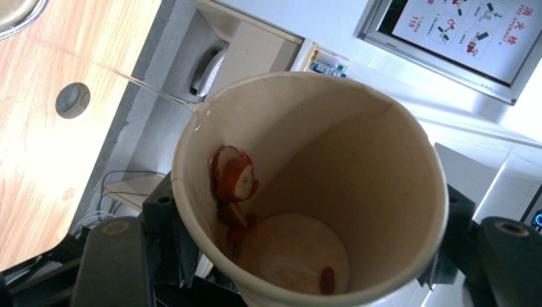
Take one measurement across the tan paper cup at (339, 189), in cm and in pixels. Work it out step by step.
True size ≈ 7.0 cm
Opposite edges: (174, 189), (445, 189)
Size in pixels = 445 − 174 = 271 px
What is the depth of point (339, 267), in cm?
13.5
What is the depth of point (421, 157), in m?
0.081
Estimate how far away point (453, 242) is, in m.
0.074
